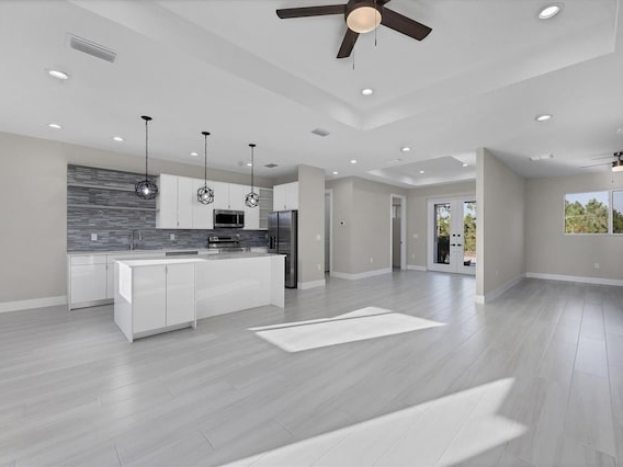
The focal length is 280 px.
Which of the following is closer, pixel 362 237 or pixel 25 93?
pixel 25 93

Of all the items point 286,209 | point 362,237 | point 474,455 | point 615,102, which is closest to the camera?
point 474,455

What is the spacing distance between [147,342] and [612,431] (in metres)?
3.98

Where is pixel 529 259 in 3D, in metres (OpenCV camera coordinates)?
(5.93, 0.70, 7.55)

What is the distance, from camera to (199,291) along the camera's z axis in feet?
13.3

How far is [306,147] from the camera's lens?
16.2 feet

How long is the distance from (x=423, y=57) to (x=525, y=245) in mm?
7083

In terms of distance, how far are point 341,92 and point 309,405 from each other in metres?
3.24

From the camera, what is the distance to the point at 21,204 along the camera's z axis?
4.56m

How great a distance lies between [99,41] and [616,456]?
430 centimetres

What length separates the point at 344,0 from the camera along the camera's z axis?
6.68 ft

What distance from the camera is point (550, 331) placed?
3.43 meters

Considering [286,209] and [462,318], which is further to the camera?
[286,209]

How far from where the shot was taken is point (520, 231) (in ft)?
23.4

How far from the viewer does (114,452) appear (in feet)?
5.30

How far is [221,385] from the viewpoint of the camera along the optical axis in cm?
231

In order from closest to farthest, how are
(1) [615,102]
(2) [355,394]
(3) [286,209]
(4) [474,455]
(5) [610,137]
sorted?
(4) [474,455]
(2) [355,394]
(1) [615,102]
(5) [610,137]
(3) [286,209]

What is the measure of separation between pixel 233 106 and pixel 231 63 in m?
0.75

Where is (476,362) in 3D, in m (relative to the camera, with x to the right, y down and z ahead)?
(1.57, 1.22, 2.65)

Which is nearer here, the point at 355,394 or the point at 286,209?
the point at 355,394

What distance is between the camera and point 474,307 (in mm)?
4563

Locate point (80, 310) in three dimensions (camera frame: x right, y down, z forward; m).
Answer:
(-3.57, 1.20, 4.54)

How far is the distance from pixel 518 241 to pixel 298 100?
21.9 feet
